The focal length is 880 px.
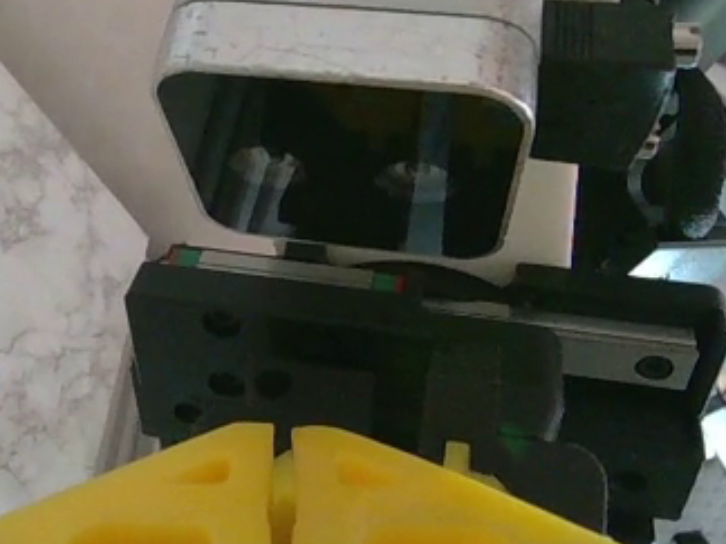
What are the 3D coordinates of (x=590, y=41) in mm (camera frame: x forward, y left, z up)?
(97, -25, 25)

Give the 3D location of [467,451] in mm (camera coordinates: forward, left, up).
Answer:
(128, -14, -25)

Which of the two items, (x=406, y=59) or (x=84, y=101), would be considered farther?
(x=84, y=101)

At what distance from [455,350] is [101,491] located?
73 millimetres

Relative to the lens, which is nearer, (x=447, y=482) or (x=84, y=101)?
(x=447, y=482)

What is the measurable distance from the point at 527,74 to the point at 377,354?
63 mm

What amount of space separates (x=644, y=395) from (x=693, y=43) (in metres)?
0.078

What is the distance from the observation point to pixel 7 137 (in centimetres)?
54.0

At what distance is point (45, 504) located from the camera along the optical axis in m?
0.072

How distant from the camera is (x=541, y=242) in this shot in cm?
14.9

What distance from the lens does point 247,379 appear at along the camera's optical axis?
0.477ft

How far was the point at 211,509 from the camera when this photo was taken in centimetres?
7.2

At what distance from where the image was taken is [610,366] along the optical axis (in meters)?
0.152

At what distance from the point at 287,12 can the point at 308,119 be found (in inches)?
0.46

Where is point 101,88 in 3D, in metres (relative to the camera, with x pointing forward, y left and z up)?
(0.658, 0.203, 0.142)

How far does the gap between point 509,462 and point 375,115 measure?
5.8cm

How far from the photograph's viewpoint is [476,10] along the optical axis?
3.53 inches

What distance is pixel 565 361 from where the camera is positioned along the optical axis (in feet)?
0.502

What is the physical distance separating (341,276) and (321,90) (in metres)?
0.062

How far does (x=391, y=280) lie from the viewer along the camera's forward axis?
14.9 centimetres

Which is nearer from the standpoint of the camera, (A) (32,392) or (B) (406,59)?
(B) (406,59)

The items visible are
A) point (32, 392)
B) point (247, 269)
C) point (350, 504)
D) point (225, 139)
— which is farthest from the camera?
point (32, 392)

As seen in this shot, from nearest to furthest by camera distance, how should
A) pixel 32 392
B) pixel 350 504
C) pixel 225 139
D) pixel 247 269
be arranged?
pixel 350 504, pixel 225 139, pixel 247 269, pixel 32 392
